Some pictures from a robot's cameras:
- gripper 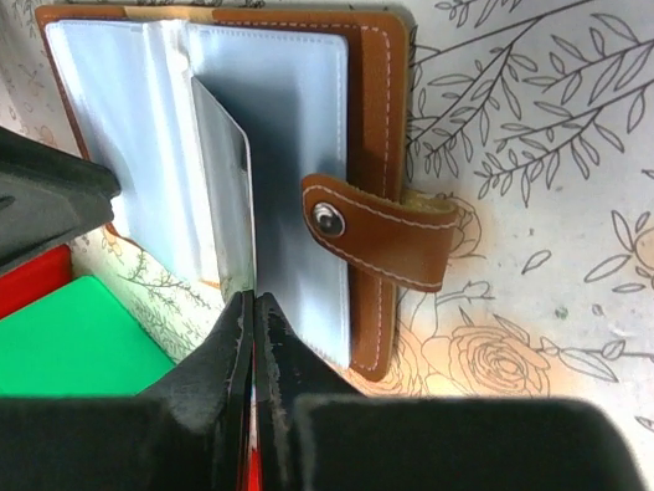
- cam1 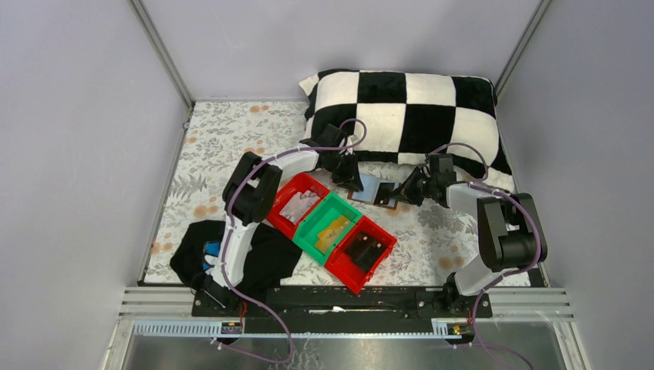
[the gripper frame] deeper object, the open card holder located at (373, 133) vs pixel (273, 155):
pixel (273, 155)
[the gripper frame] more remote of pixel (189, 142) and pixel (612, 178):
pixel (189, 142)
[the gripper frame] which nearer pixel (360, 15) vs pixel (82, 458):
pixel (82, 458)
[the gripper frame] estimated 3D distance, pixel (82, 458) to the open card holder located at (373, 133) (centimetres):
10.7
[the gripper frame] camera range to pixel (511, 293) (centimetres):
13.2
